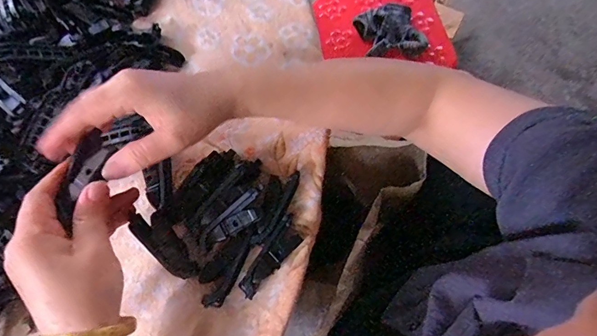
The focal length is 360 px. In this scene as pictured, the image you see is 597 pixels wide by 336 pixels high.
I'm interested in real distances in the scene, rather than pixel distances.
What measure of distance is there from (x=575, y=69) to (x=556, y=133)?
50.16 inches

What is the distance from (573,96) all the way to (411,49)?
1.008m

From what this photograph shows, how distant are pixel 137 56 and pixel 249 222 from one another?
0.681 feet

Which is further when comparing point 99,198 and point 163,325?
point 163,325

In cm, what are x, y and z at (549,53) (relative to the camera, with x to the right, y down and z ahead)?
(82.8, -37.8, 119.4)

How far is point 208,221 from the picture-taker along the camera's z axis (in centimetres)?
29.6

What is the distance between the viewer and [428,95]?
332mm

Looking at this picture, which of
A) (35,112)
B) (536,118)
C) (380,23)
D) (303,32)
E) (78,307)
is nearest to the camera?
(78,307)

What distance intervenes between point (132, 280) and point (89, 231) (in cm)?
8.9

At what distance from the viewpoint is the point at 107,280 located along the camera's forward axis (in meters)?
0.223

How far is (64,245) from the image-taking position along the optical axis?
219mm

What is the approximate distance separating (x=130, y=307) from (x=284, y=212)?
14.8 cm

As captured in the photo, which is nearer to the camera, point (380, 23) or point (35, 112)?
point (35, 112)

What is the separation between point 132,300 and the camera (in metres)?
0.292

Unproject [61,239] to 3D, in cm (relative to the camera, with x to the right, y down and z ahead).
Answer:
(-14.9, 4.5, 22.1)

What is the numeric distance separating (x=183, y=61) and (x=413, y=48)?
1.566 feet

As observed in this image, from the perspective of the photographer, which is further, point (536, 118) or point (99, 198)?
point (536, 118)

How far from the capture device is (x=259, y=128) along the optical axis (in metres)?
0.353

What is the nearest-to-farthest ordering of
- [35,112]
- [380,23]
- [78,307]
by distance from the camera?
1. [78,307]
2. [35,112]
3. [380,23]

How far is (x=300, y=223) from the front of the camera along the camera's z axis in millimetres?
320

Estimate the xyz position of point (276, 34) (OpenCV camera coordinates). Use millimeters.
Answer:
(-24, -145, 383)

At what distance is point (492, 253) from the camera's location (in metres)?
0.309

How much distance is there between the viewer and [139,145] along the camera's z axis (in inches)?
9.57
